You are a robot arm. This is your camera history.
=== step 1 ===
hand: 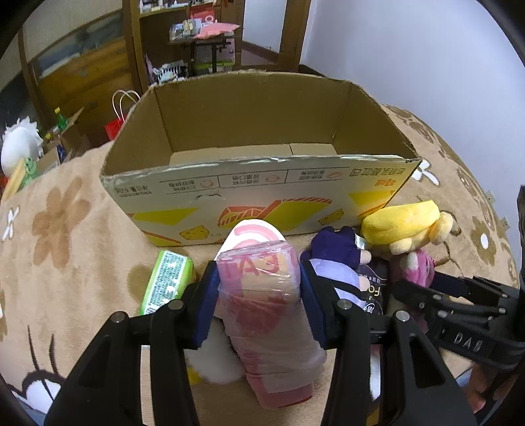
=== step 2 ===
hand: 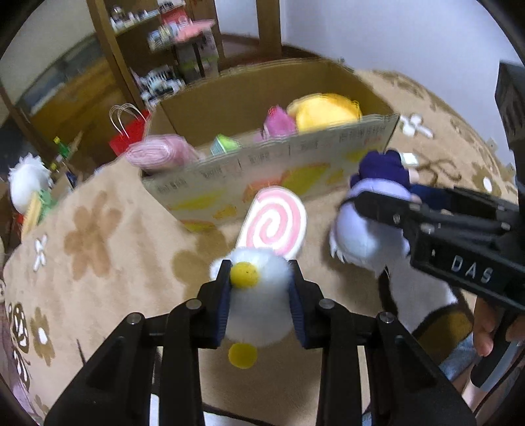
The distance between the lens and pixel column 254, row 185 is 18.4 cm.
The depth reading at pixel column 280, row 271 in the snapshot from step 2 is 11.1 cm.
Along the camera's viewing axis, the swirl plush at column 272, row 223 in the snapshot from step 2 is 17.5 cm out.
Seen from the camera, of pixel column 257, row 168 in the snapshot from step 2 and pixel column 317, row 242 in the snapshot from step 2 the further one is pixel column 317, row 242 in the snapshot from step 2.
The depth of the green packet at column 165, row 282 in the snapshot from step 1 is 12.4 cm.
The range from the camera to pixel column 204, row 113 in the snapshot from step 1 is 21.3 cm.
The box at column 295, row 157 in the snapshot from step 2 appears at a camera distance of 16.4 cm.
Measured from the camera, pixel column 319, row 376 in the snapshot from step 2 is 14.7 cm away.
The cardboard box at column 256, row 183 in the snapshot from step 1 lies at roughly 12.5 cm from the camera.
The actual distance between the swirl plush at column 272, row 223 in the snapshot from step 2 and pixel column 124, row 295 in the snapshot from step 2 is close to 20.6 cm.
